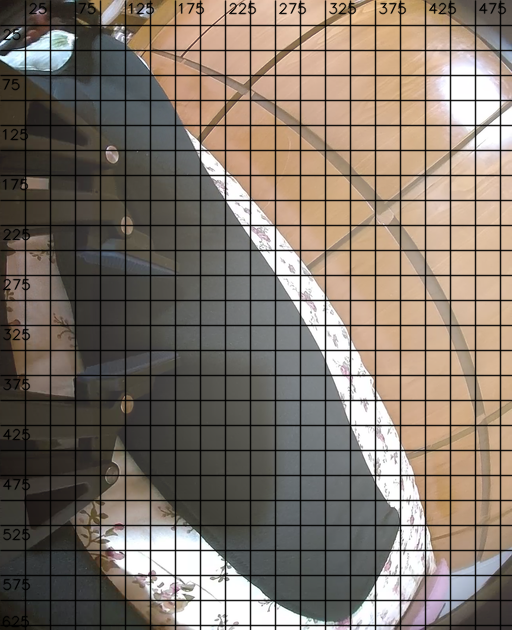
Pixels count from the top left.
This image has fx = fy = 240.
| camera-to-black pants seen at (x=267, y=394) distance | 14 centimeters |
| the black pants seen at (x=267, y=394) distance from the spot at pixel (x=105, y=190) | 14 centimeters |
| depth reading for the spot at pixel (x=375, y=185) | 28 centimeters |
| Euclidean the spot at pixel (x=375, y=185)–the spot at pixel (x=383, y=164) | 4 centimeters |
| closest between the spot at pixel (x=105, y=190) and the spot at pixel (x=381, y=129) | The spot at pixel (x=105, y=190) |
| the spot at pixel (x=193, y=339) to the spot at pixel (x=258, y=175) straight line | 37 centimeters |
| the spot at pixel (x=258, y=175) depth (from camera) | 38 centimeters |
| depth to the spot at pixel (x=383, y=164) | 26 centimeters |
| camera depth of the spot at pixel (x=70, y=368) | 9 centimeters |
